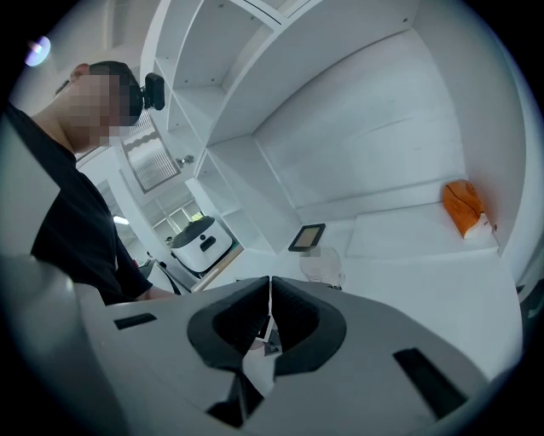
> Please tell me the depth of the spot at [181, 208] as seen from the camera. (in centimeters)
~499 centimeters
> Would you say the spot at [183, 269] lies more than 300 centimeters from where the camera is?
no
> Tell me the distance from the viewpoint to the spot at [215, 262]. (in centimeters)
~112 centimeters
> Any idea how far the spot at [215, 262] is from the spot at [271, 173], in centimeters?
~98 centimeters
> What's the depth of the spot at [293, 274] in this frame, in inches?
~16 inches
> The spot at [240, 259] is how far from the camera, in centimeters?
~68 centimeters
